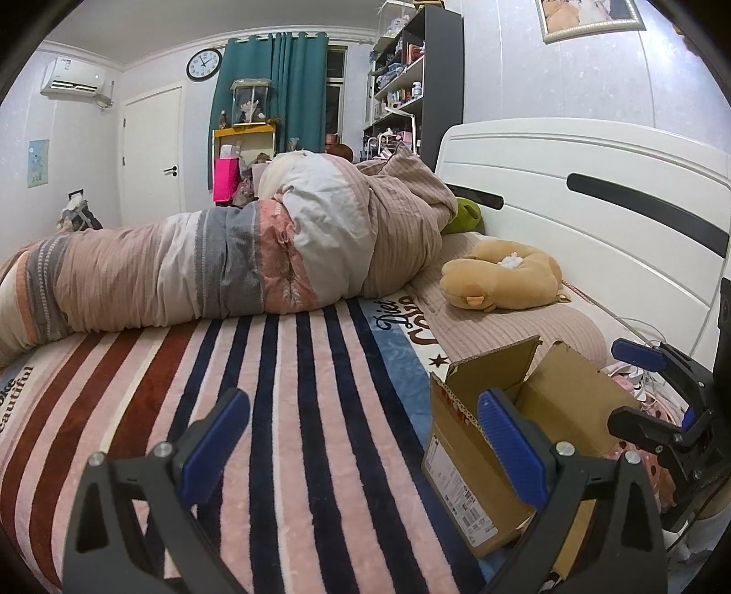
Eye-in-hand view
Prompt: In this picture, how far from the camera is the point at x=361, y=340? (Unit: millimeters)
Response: ~575 millimeters

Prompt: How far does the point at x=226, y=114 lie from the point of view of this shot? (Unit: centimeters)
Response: ~202.0 centimeters

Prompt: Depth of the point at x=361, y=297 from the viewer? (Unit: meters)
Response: ~0.747 meters

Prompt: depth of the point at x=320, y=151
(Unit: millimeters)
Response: ~2483 millimeters

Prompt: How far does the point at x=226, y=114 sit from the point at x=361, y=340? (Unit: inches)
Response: ~110.3 inches

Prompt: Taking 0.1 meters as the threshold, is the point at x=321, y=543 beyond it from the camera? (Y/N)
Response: Y

